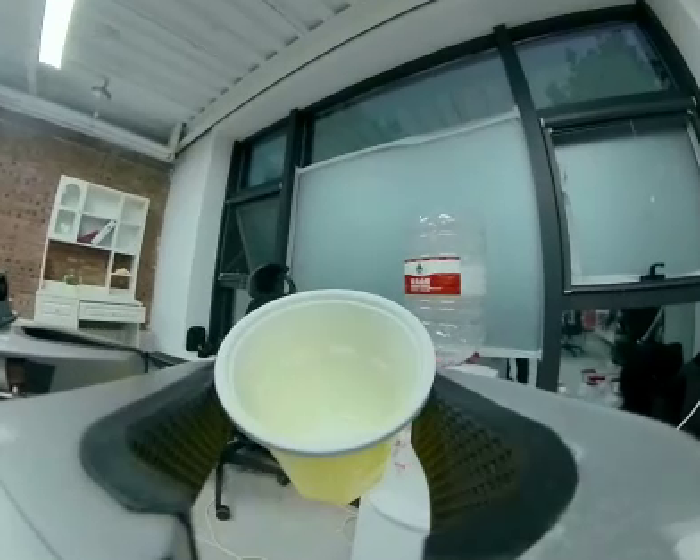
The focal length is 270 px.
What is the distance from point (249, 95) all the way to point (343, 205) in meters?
1.283

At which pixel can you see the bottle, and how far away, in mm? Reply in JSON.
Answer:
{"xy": [441, 289], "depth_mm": 677}

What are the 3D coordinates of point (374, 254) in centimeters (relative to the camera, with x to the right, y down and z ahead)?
(14.2, -15.0, 157.7)

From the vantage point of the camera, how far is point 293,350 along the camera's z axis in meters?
0.103

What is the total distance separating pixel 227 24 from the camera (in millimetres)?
1248

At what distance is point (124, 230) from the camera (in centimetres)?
230.1

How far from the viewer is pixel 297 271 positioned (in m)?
1.909

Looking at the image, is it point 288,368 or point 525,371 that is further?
point 525,371

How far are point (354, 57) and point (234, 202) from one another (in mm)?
1635

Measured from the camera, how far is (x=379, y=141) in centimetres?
160.6

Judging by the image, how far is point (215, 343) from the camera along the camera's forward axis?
7.648 feet

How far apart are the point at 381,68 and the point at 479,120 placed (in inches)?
31.00

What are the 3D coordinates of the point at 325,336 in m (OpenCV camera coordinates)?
(-0.009, 0.022, 0.106)

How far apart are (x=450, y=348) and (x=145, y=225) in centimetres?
324.5

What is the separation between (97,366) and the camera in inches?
4.56

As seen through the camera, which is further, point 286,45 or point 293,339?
point 286,45

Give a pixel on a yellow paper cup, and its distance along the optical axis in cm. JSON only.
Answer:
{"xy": [324, 393], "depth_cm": 10.7}

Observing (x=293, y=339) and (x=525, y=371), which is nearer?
(x=293, y=339)

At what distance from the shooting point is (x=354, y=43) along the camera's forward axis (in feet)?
4.231
